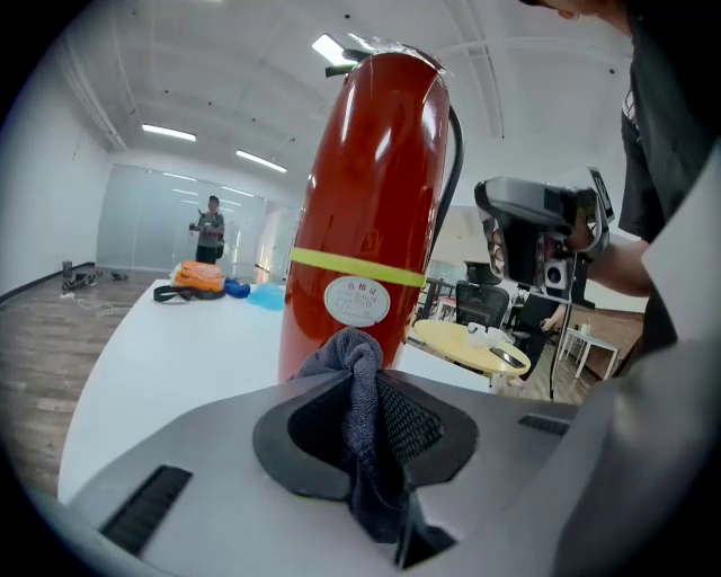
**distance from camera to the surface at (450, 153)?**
86.3 inches

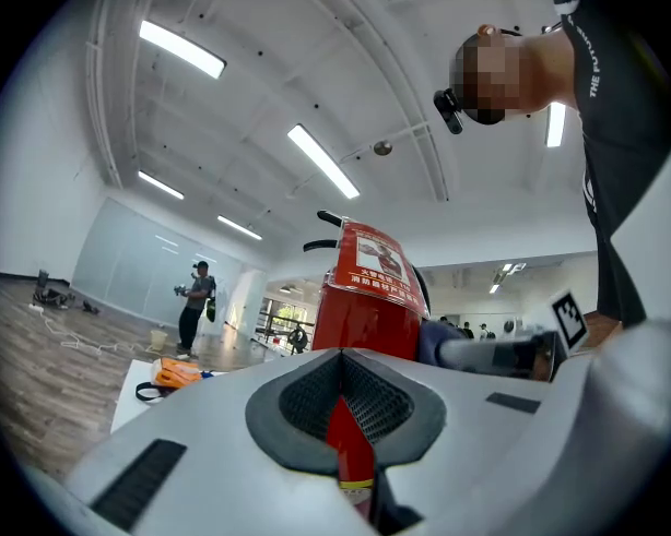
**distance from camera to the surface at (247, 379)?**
2.7 inches

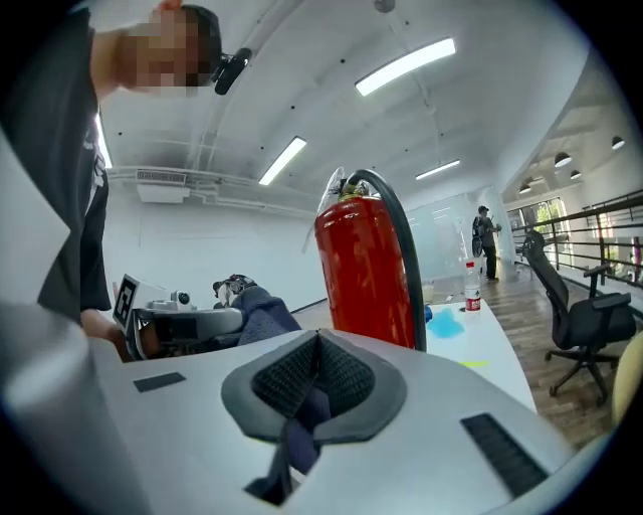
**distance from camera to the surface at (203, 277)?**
105.5 inches

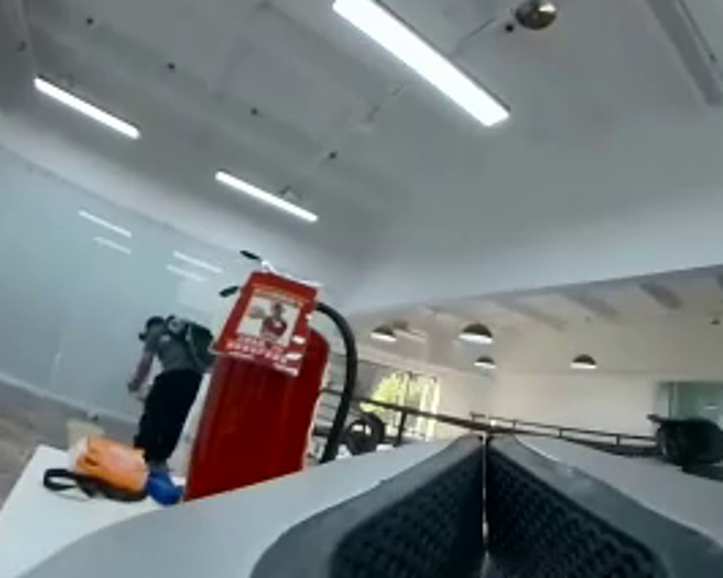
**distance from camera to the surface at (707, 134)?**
82.4 inches

